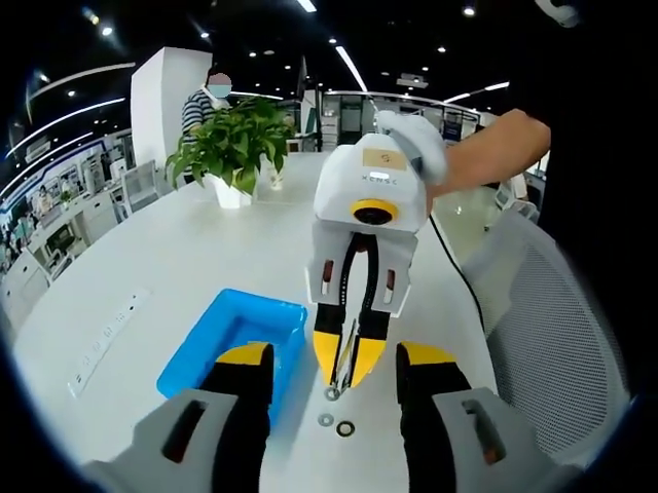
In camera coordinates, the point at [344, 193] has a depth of 11.4 centimeters.
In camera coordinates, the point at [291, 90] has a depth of 445.1 centimeters.
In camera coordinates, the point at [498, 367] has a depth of 21.3 centimeters.
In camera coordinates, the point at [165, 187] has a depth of 202.6 centimeters.
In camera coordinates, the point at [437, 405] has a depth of 5.0 centimeters.
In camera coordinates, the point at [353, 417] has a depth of 17.3 centimeters.
